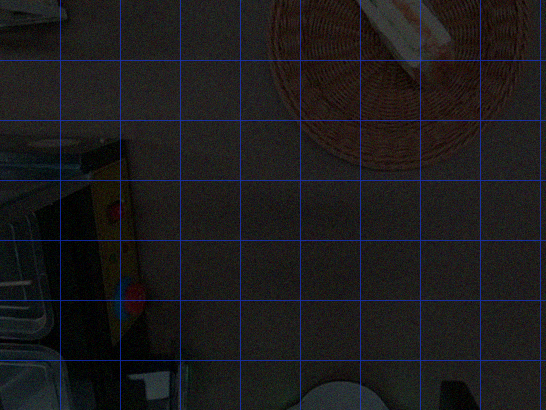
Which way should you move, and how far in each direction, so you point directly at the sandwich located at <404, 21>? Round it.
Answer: Shift it 0.09 metres right and 0.20 metres up.
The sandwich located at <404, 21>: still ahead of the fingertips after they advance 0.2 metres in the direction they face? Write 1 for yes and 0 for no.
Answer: 1
